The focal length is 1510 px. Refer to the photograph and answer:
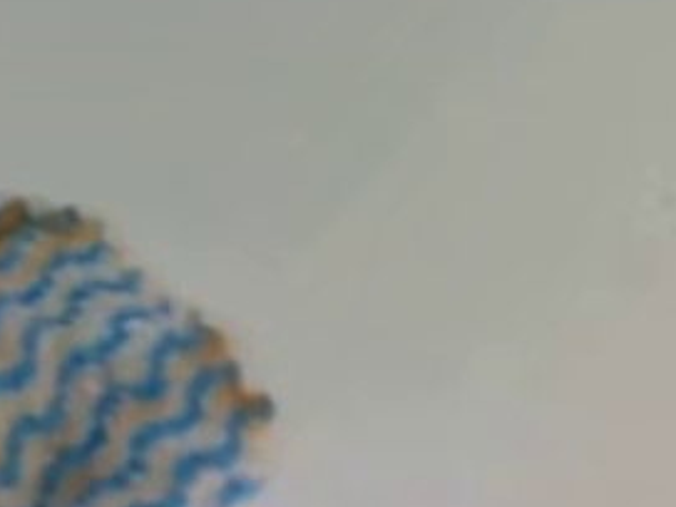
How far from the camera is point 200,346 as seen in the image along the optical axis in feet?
1.273

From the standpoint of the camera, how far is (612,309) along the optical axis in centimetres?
46.1

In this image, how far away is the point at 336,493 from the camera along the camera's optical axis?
0.400m

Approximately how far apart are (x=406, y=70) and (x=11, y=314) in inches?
6.36

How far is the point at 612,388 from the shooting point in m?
0.448

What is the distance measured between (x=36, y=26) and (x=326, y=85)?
0.296ft

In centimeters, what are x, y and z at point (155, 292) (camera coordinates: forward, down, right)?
(40.0, 1.0, -4.8)

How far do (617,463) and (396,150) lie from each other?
0.364ft

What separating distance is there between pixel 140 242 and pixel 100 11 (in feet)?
0.259

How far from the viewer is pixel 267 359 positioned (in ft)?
1.340

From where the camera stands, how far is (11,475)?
1.147 ft

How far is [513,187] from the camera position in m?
0.469

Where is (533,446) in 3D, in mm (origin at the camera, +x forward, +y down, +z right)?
(429, 53, 54)

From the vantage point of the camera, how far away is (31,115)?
417 mm

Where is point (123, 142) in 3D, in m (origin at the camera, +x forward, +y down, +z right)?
(0.423, -0.031, -0.061)

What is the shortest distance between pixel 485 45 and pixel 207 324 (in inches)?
5.89

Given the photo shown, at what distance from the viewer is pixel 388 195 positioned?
450 mm

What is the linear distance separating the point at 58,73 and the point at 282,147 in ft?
0.226
